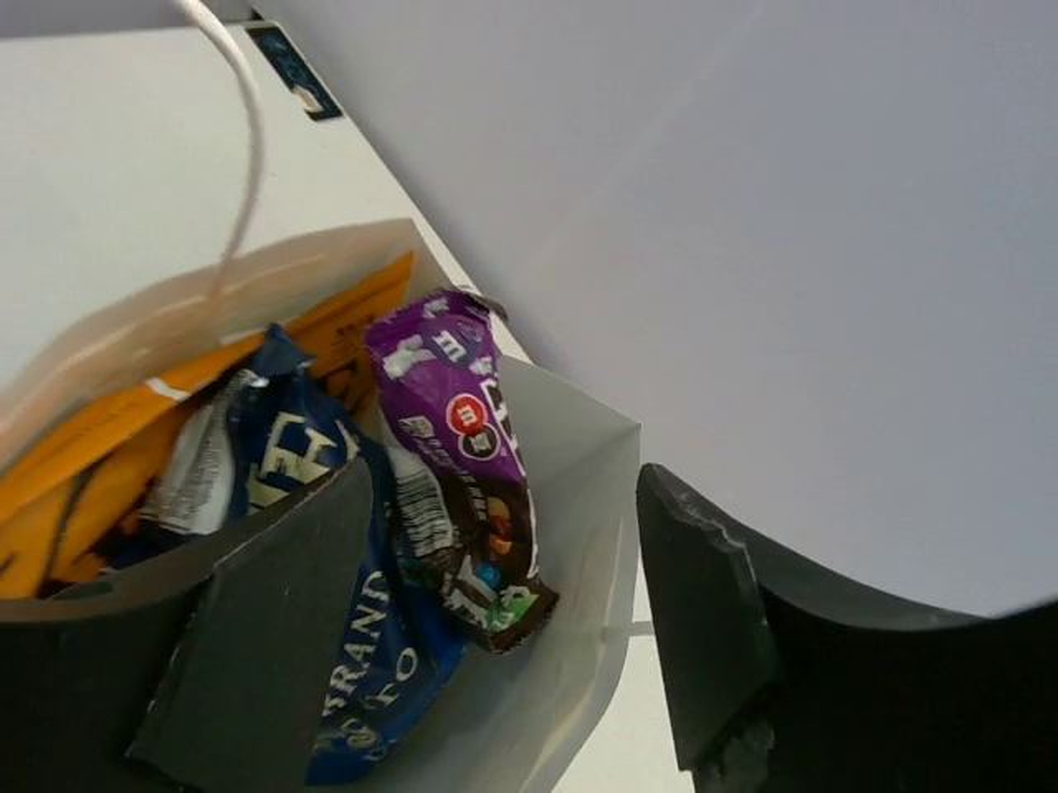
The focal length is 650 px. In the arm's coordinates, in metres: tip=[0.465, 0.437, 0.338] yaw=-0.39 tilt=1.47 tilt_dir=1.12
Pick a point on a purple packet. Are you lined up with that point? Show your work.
Purple packet: pixel (463, 463)
Going straight down, the gripper lands at: (408, 559)
Error right in the picture ≈ 0.001 m
Error up in the picture ≈ 0.018 m
Picture right, in the arm's axes = (cos(yaw), sin(yaw)) = (cos(-0.39), sin(-0.39)) = (0.925, -0.380)
Picture up, in the arm's axes = (-sin(yaw), cos(yaw)) = (0.380, 0.925)
Move = error right · picture right + error up · picture up = 0.001 · (0.925, -0.380) + 0.018 · (0.380, 0.925) = (0.008, 0.016) m
New position = tip + move = (0.465, 0.437) + (0.008, 0.016) = (0.473, 0.453) m
Distance to move = √(0.008² + 0.016²) = 0.018 m
Lined up (within 0.02 m)? 0.018 < 0.02, so yes
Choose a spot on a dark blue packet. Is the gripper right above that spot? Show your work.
Dark blue packet: pixel (352, 651)
Going straight down, the gripper lands at: (408, 559)
Error right in the picture ≈ -0.014 m
Error up in the picture ≈ -0.029 m
Picture right, in the arm's axes = (cos(yaw), sin(yaw)) = (cos(-0.39), sin(-0.39)) = (0.925, -0.380)
Picture up, in the arm's axes = (-sin(yaw), cos(yaw)) = (0.380, 0.925)
Move = error right · picture right + error up · picture up = -0.014 · (0.925, -0.380) + (-0.029) · (0.380, 0.925) = (-0.024, -0.022) m
New position = tip + move = (0.465, 0.437) + (-0.024, -0.022) = (0.441, 0.415) m
Distance to move = √((-0.024)² + (-0.022)²) = 0.033 m
Lined up (within 0.02 m)? 0.033 ≥ 0.02, so no
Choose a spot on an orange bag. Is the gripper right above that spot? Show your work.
Orange bag: pixel (101, 450)
Going straight down, the gripper lands at: (408, 559)
Error right in the picture ≈ -0.085 m
Error up in the picture ≈ 0.006 m
Picture right, in the arm's axes = (cos(yaw), sin(yaw)) = (cos(-0.39), sin(-0.39)) = (0.925, -0.380)
Picture up, in the arm's axes = (-sin(yaw), cos(yaw)) = (0.380, 0.925)
Move = error right · picture right + error up · picture up = -0.085 · (0.925, -0.380) + 0.006 · (0.380, 0.925) = (-0.076, 0.038) m
New position = tip + move = (0.465, 0.437) + (-0.076, 0.038) = (0.389, 0.475) m
Distance to move = √((-0.076)² + 0.038²) = 0.085 m
Lined up (within 0.02 m)? 0.085 ≥ 0.02, so no
